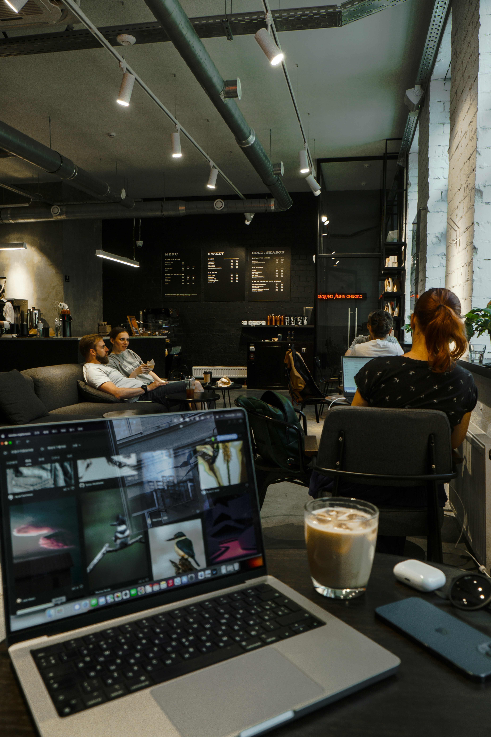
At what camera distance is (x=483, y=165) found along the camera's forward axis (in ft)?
9.70

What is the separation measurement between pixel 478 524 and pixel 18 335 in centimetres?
663

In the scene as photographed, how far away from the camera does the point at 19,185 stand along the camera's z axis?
949 cm

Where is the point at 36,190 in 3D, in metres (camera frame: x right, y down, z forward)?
(-3.94, -3.36, 9.30)

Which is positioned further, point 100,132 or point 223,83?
point 100,132

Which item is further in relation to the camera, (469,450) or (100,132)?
(100,132)

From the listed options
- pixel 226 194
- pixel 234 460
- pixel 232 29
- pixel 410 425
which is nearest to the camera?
pixel 234 460

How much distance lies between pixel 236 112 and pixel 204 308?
578 centimetres

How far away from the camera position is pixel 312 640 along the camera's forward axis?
0.57 m

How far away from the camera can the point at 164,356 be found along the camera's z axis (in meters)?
8.59

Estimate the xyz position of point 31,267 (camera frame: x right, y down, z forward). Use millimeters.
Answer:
(-3889, -1834, 8953)

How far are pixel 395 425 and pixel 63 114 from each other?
665 cm

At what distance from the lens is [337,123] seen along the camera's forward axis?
682 centimetres

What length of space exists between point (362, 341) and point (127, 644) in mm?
5896

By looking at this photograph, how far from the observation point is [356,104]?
6.21 m

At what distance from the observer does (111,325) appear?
36.1 ft

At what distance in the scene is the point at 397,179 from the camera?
789 centimetres

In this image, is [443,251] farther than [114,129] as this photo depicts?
No

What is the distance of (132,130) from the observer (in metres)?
6.93

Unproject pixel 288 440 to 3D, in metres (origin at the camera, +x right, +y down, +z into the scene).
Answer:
(0.21, 0.35, 2.41)

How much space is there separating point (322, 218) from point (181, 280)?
11.6ft

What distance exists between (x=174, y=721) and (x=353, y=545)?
0.32m

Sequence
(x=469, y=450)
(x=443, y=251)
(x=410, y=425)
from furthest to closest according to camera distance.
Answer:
(x=443, y=251) → (x=469, y=450) → (x=410, y=425)
